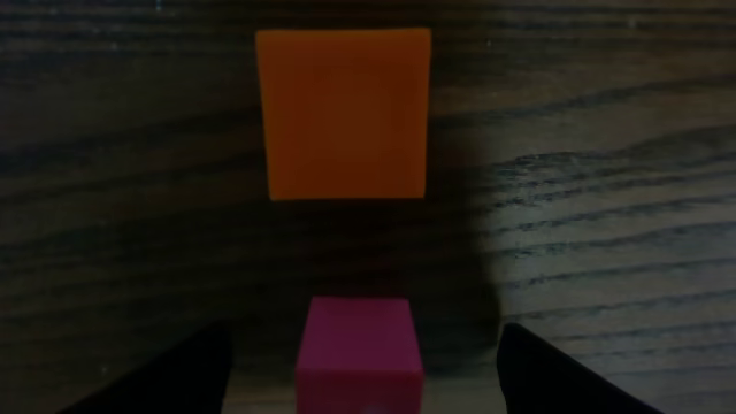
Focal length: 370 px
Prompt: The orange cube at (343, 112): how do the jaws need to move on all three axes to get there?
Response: Head 2mm left, 63mm up and 13mm back.

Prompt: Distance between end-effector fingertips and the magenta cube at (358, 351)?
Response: I'd put it at 18mm.

